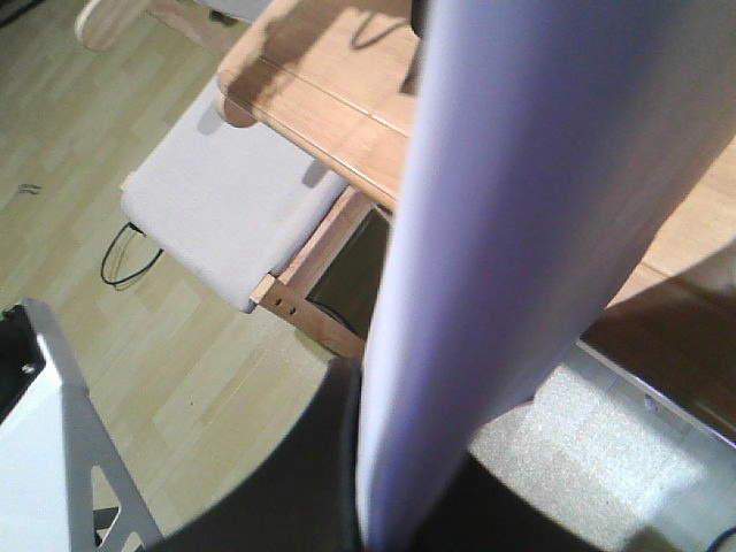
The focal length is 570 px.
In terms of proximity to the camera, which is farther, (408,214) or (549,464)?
(549,464)

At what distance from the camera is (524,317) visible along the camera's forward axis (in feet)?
0.232

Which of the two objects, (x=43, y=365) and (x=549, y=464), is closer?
(x=43, y=365)

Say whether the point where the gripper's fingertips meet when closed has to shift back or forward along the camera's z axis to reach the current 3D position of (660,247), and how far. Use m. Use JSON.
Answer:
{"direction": "forward", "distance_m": 0.148}

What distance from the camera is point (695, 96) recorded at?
8.4 centimetres

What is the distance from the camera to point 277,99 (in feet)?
1.509

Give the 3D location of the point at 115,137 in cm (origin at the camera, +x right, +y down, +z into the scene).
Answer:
(-87.7, -42.6, 195.5)

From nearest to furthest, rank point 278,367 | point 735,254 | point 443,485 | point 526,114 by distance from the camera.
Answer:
point 526,114 → point 443,485 → point 735,254 → point 278,367

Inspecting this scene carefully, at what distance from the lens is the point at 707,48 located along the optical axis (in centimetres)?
7.5

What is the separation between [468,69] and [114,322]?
1.642 m

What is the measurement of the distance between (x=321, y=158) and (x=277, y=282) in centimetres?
41.6

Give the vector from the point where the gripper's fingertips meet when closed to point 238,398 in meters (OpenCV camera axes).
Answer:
(-0.281, 0.266, 1.093)

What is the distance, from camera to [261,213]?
33.86 inches

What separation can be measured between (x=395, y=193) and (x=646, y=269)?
16.0cm

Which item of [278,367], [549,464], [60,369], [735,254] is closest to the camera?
[735,254]

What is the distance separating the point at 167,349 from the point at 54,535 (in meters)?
1.027

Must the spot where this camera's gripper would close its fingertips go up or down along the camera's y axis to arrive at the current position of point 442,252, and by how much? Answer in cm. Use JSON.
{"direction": "up", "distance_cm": 3.1}

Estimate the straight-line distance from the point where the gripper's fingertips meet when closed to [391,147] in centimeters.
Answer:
28.0

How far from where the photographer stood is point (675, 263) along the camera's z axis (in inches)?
10.33

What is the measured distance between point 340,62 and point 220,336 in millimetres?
989

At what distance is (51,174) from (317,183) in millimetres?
1663

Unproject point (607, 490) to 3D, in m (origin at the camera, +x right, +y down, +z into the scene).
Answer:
(0.359, 0.348, 0.863)

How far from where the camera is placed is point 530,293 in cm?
6.8

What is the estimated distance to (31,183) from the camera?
212.1 cm

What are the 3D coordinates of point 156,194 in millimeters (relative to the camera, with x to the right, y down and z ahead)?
(-379, -117, 1007)

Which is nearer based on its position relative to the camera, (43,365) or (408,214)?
(408,214)

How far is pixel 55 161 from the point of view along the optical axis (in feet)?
6.878
